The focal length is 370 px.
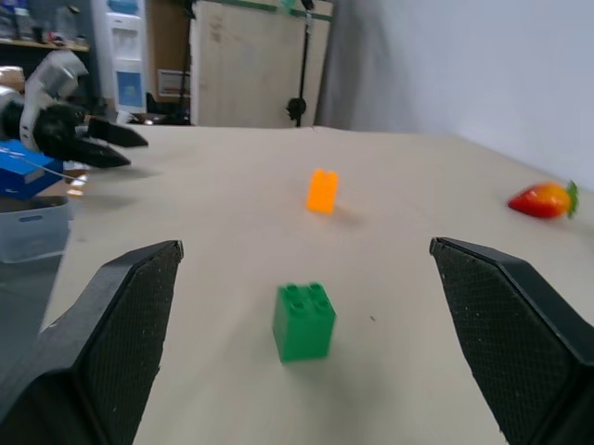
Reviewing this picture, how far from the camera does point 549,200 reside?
0.490 m

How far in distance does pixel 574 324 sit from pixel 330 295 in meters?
0.239

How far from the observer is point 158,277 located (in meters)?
0.085

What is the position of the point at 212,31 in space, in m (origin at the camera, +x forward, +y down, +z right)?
(1.131, -0.588, -0.248)

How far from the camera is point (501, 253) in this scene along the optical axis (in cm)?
8.2

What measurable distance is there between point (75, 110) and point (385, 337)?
0.416 m

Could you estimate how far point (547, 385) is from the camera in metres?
0.061

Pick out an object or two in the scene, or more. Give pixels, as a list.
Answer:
- white cabinet (122,55)
- wooden panel (250,64)

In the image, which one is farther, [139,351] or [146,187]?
[146,187]

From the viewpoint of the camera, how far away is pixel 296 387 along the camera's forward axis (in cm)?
21.8

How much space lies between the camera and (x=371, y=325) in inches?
10.66

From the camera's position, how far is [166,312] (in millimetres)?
90

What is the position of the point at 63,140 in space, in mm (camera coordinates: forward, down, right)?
(408, -90, -256)

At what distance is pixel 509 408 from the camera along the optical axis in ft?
0.229

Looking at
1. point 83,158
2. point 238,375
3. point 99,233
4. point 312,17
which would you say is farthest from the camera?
point 312,17

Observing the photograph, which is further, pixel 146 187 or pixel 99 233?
pixel 146 187

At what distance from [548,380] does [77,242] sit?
0.346 meters

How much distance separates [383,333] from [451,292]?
185mm
